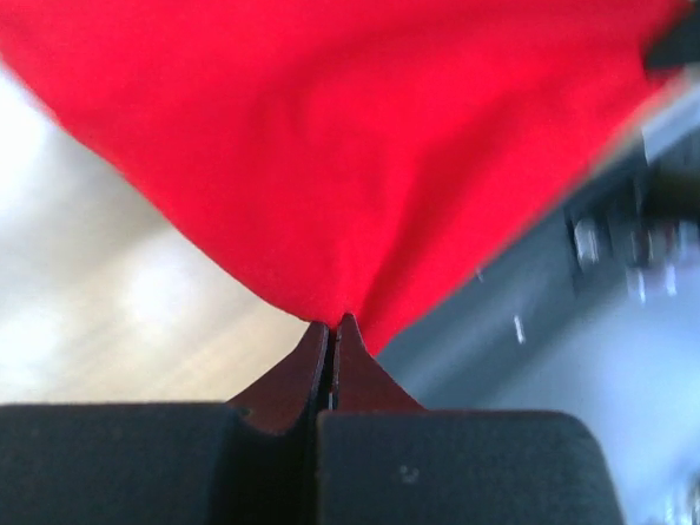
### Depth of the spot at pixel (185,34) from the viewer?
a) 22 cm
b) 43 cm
a) 22 cm

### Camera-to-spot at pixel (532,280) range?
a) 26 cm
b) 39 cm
b) 39 cm

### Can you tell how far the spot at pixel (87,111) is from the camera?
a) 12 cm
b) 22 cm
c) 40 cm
b) 22 cm

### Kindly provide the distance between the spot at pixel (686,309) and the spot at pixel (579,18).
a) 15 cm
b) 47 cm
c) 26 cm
b) 47 cm

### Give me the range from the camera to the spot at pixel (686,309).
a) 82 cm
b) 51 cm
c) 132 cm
b) 51 cm

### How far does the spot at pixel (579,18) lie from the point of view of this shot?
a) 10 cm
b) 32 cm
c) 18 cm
c) 18 cm

